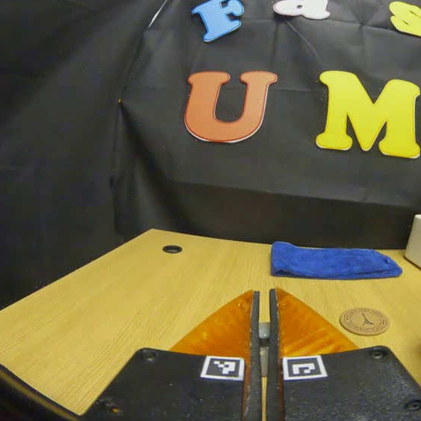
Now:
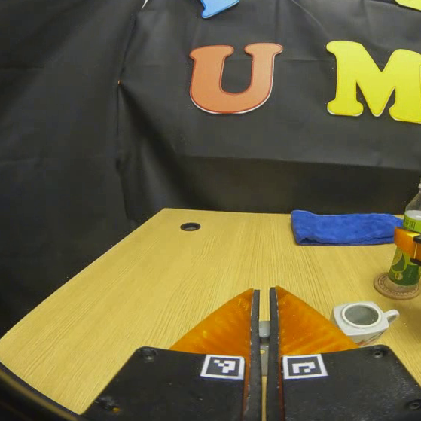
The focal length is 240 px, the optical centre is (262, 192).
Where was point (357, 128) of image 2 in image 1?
[345, 162]
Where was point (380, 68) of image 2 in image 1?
[373, 100]
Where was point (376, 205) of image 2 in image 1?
[359, 241]
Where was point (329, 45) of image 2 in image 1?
[323, 75]
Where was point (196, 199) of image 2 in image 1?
[182, 223]
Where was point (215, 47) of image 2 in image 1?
[212, 73]
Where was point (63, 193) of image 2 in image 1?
[56, 204]
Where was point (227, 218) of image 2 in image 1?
[208, 243]
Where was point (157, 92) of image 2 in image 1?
[154, 114]
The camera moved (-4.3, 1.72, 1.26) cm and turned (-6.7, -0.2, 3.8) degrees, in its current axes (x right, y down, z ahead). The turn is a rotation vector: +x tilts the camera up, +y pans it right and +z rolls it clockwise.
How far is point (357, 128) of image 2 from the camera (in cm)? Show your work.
In image 1: (345, 162)
Lens distortion: too large to triangulate
Estimated depth ≈ 64.3 cm
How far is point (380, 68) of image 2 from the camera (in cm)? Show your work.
In image 1: (373, 100)
Lens distortion: too large to triangulate
Estimated depth ≈ 58.7 cm
